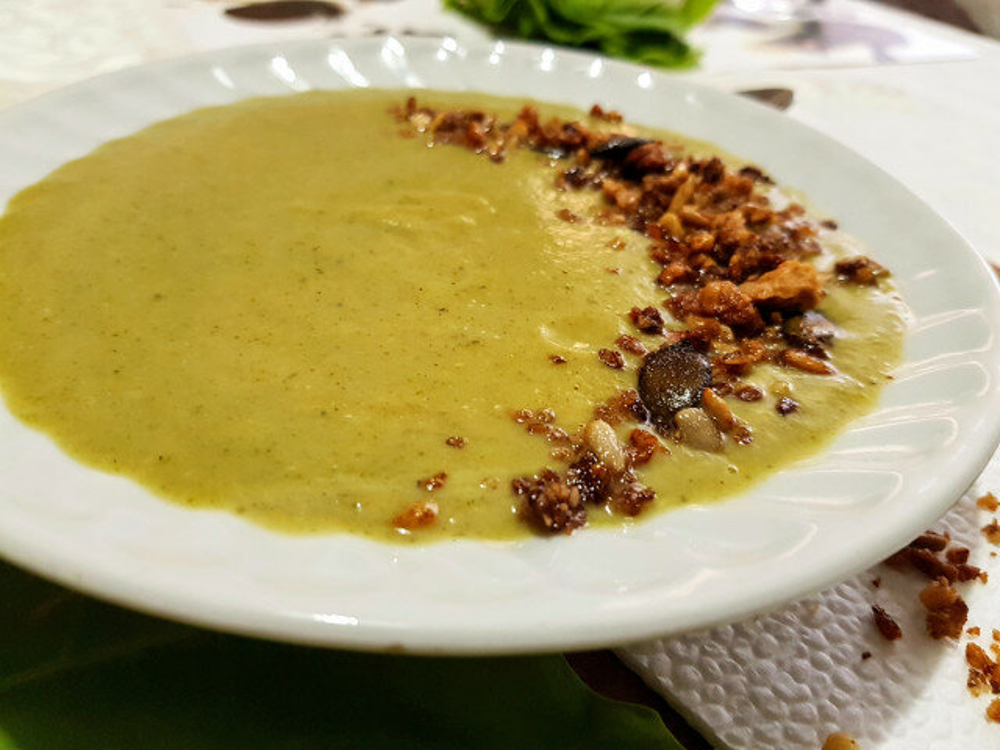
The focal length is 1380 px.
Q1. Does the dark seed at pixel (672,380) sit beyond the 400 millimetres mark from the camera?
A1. no

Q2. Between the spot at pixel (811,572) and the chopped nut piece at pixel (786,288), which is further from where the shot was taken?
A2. the chopped nut piece at pixel (786,288)

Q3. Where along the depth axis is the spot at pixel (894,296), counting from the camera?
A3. approx. 287 millimetres

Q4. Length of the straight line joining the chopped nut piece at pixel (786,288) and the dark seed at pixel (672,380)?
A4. approx. 43 millimetres

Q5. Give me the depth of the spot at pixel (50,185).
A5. approx. 290 millimetres

